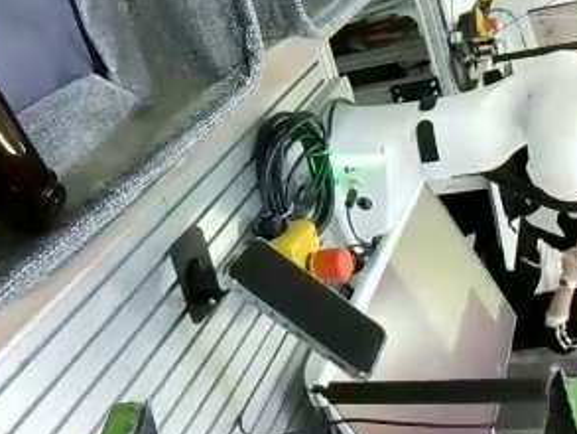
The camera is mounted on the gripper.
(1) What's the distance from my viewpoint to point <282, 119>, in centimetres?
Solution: 88.9
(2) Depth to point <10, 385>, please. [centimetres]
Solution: 47.9
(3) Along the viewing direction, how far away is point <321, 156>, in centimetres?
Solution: 94.2
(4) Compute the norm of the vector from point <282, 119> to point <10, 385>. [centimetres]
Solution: 51.5
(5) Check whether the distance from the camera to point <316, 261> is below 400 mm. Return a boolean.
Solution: False
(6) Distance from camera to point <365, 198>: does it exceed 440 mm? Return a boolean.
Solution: True
